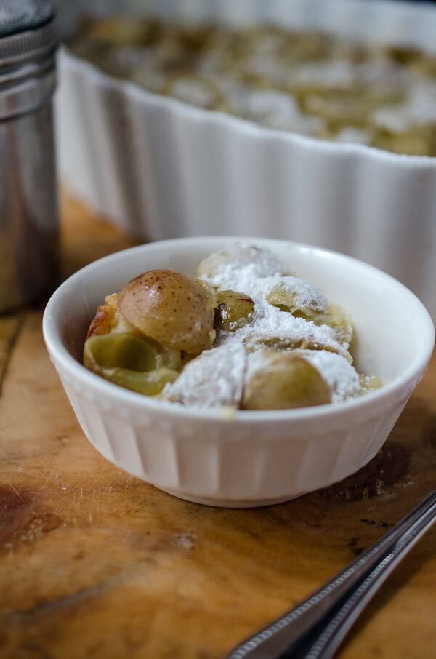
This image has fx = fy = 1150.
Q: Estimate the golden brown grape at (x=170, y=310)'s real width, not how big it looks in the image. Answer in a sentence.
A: The golden brown grape at (x=170, y=310) is roughly 1.8 centimeters across.
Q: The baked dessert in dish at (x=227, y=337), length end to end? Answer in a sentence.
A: In the real world, the longest dimension of the baked dessert in dish at (x=227, y=337) is about 7.6 centimeters.
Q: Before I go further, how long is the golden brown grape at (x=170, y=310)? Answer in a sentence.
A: Taking its longest dimension, the golden brown grape at (x=170, y=310) measures about 2.6 centimeters.
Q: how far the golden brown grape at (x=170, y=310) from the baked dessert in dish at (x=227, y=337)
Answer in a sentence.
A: The actual distance between the golden brown grape at (x=170, y=310) and the baked dessert in dish at (x=227, y=337) is close to 2.0 centimeters.
